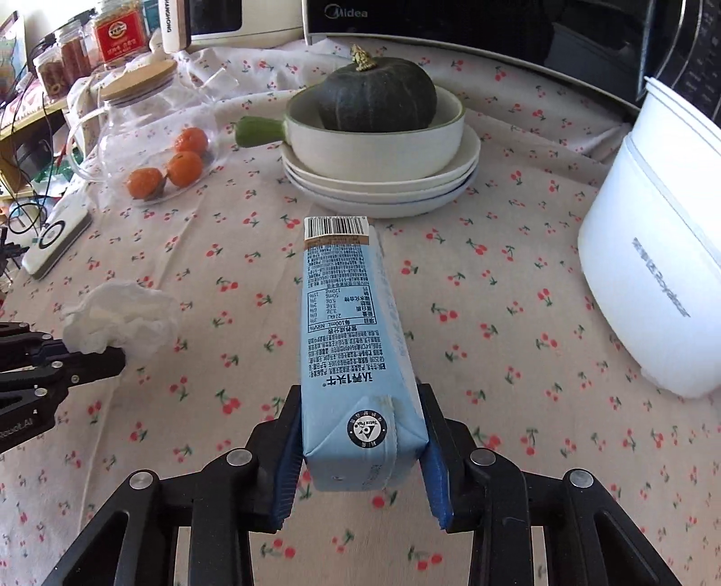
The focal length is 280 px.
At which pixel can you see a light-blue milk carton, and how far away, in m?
(356, 343), 0.108 m

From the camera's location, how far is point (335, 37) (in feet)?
0.794

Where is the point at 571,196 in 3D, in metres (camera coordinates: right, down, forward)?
(0.241, -0.120, 0.300)

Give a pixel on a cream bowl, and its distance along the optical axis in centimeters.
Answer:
(374, 149), 20.9 centimeters

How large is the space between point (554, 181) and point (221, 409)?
1.300 ft

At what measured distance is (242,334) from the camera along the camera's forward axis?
7.93 inches

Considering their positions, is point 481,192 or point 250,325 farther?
point 481,192

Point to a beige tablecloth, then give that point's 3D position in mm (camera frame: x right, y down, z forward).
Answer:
(518,325), at (112, 17, 209)

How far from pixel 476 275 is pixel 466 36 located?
22.4 cm

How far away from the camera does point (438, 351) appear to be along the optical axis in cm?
19.6

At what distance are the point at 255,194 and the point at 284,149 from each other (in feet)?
0.174

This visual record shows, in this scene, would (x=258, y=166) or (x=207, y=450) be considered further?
(x=258, y=166)

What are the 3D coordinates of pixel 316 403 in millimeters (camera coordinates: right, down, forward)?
(-13, 31, 94)

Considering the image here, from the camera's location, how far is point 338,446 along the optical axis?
0.085 metres

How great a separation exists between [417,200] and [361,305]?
0.149 m

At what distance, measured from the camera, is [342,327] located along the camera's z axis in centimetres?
11.3

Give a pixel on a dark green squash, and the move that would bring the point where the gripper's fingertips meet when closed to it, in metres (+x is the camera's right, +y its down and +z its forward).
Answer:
(377, 97), offset (0.012, -0.191, 0.081)

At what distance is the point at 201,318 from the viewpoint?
8.13 inches

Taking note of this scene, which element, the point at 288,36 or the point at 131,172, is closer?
the point at 131,172

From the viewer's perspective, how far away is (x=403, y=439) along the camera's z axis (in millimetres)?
87

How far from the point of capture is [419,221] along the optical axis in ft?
0.868

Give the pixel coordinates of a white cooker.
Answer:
(654, 280)
